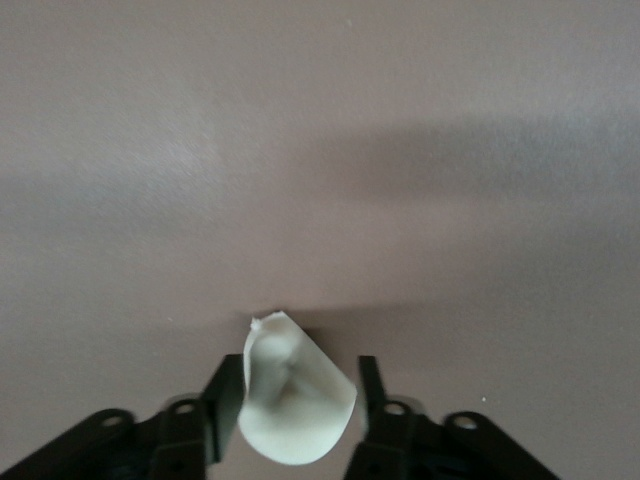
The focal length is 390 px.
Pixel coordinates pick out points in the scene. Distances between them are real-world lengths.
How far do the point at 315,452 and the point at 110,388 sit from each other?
0.11m

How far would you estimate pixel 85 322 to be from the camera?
190mm

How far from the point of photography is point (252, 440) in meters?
0.15

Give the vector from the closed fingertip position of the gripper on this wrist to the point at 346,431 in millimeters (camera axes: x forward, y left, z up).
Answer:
(33, -22, -34)

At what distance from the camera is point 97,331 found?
0.626 ft

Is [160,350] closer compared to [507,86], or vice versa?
[507,86]

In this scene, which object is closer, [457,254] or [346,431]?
[457,254]

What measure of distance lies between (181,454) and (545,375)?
0.17 metres

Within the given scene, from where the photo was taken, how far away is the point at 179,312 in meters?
0.19

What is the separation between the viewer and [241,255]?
0.593ft

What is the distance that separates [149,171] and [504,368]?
192mm

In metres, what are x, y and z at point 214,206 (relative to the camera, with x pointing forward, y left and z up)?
(0.176, 0.049, 0.017)

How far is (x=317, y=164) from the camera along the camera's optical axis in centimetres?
17.1

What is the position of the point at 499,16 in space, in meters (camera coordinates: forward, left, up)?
(0.157, -0.072, 0.093)

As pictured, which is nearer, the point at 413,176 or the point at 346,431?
the point at 413,176

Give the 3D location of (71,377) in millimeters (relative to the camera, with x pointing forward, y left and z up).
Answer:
(197, 129, -68)

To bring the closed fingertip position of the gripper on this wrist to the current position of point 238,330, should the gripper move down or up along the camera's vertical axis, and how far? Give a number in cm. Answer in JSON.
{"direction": "up", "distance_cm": 2.0}

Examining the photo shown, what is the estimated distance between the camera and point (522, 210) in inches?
6.80

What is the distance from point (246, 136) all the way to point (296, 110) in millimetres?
25

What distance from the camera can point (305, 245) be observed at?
0.18 metres

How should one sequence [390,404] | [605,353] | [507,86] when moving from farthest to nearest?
[605,353], [507,86], [390,404]

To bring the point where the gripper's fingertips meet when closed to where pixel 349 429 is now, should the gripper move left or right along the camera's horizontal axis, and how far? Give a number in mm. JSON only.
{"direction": "right", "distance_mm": 24}

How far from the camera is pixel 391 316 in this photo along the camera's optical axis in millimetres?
185

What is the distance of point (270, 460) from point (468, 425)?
0.446 feet

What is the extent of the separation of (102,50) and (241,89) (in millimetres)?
61

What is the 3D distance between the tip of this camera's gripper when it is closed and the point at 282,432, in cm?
1.8

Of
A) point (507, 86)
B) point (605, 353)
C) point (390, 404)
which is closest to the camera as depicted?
point (390, 404)
